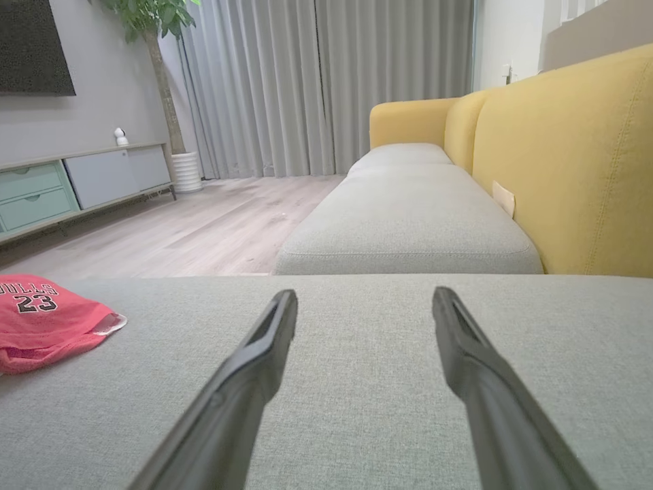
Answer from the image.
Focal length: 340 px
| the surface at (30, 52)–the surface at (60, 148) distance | 0.60 m. |
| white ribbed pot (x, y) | (186, 171) |
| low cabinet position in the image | (40, 194) |
